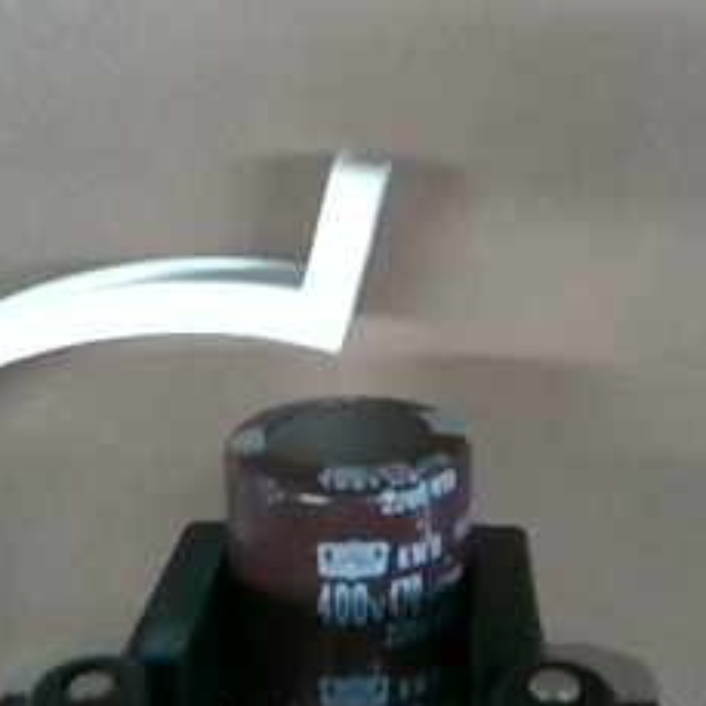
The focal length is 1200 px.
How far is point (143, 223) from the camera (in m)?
0.19
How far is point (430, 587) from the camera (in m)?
0.14
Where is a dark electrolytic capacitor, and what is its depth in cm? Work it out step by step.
Pixel: (343, 488)
Opposite edges: (242, 624), (460, 624)
Size in pixels = 460 - 242 = 218 px
Real size ≈ 2.5 cm
Depth = focal length · real size / size in pixels = 1200 · 2.5 / 218 = 13.8 cm
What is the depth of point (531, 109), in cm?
18.4
